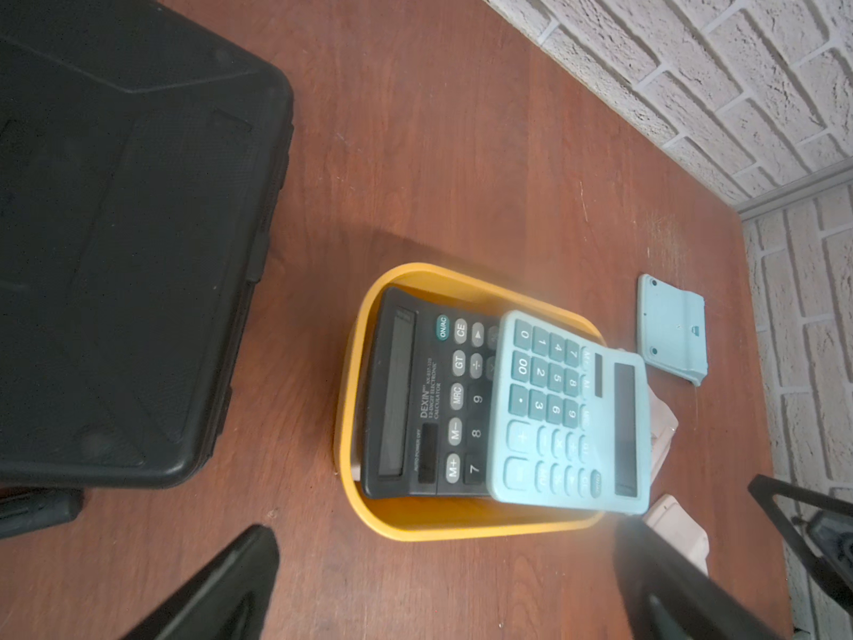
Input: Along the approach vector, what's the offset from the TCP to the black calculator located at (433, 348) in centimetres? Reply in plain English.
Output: Around 14.7 cm to go.
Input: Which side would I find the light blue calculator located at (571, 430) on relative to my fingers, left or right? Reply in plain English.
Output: Looks like right.
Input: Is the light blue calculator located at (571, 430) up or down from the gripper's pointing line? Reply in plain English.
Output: It's down in the gripper's frame.
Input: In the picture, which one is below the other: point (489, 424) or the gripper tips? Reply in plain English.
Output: In the picture, the gripper tips are below point (489, 424).
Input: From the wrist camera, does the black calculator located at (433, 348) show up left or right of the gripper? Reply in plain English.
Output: My answer: left.
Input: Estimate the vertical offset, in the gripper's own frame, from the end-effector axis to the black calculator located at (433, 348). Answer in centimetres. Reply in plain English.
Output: Shift 3.1 cm down.
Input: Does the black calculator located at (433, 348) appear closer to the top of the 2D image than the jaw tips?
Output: Yes.
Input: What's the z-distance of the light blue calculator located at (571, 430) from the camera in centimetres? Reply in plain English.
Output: Maybe 25.8 cm.
